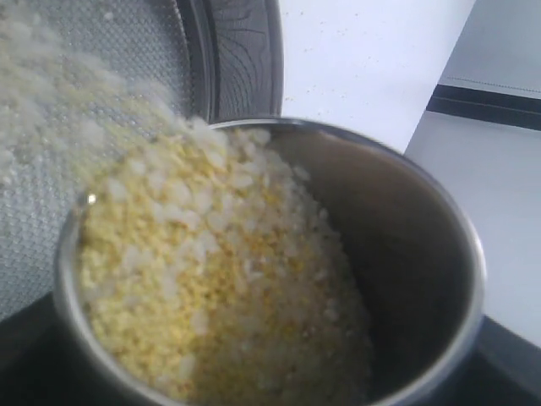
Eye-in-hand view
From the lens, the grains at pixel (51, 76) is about 148 millimetres away.
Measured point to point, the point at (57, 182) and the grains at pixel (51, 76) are 38 millimetres apart.
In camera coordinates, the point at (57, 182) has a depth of 157 millimetres.
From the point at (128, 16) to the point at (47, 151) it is 61 millimetres.
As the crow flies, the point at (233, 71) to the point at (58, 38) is 72 millimetres.
